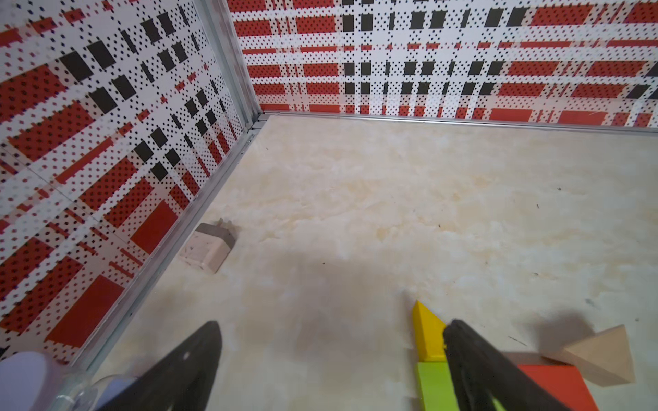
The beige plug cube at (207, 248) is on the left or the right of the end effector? left
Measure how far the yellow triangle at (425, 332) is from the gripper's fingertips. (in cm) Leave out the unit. 12.6
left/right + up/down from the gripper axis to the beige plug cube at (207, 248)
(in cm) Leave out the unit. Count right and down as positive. -13.7, 6.9
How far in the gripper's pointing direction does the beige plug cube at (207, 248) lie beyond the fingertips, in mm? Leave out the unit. 144
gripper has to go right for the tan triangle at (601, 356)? yes
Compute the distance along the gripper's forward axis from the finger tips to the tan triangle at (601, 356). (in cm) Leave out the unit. 4.0
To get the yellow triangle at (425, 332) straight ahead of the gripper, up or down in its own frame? down
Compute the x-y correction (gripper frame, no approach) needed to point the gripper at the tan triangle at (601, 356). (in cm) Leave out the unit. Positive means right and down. 19.5, 8.0
